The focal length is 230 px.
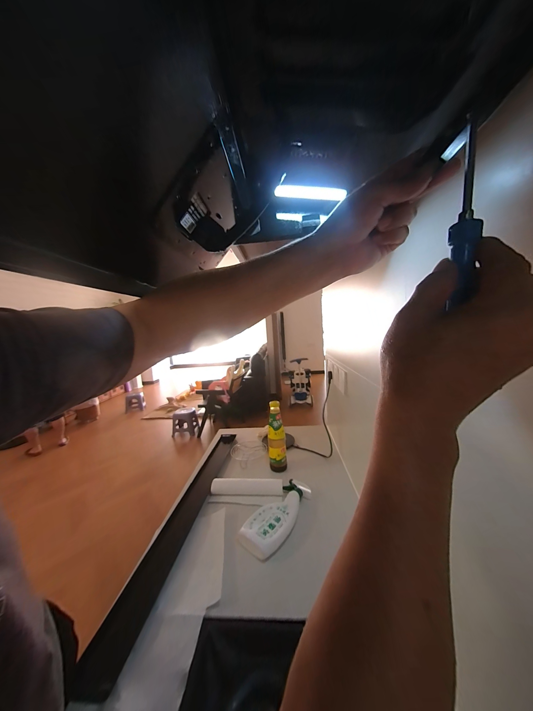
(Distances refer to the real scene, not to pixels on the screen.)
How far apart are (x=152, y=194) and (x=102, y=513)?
6.173 ft

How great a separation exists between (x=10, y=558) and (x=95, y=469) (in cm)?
226.5

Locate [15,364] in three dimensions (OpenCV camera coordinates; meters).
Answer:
(-0.194, 0.007, 0.177)

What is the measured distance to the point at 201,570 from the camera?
1.643 feet

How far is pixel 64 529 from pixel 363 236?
199.4cm

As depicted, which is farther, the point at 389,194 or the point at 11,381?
the point at 389,194

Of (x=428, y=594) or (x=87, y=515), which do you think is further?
(x=87, y=515)

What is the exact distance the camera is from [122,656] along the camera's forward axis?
1.227ft

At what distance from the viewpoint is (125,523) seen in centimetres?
135.8

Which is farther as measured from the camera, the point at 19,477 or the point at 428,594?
the point at 19,477

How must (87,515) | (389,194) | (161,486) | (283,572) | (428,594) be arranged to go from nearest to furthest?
(428,594) → (389,194) → (283,572) → (87,515) → (161,486)

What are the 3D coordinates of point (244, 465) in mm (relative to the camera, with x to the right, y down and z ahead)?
(-85, 432, 902)

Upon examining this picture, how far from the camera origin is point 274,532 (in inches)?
22.20

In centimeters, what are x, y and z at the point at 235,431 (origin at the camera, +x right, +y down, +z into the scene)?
(-16.1, 39.2, 118.5)

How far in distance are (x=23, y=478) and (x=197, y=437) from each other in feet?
4.40

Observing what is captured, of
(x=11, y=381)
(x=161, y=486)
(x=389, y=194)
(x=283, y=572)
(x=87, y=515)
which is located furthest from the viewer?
(x=161, y=486)

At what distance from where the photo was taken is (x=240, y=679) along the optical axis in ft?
1.05

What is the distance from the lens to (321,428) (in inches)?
45.74

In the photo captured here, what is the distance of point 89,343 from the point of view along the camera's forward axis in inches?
8.57

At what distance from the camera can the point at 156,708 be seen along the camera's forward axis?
31.5 cm

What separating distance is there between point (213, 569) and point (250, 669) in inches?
7.77

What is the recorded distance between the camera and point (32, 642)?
0.19m

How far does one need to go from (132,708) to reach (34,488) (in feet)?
6.89
